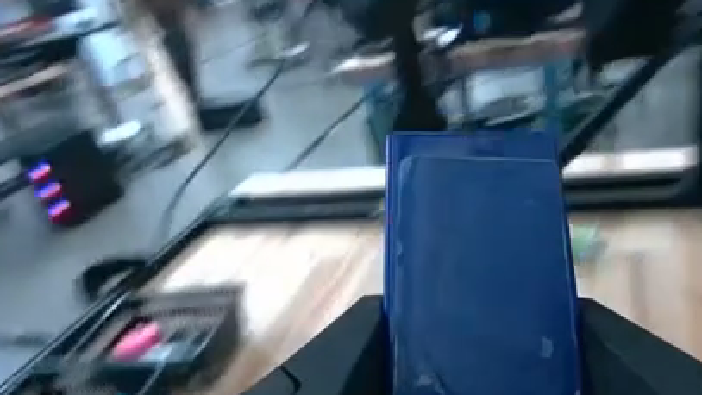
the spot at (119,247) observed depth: 3.18 meters
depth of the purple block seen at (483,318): 0.09 meters
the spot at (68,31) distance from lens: 4.15 meters
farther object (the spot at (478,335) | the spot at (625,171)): The spot at (625,171)
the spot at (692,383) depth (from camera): 0.06 meters
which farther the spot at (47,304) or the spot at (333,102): The spot at (333,102)
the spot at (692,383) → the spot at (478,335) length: 0.03 meters
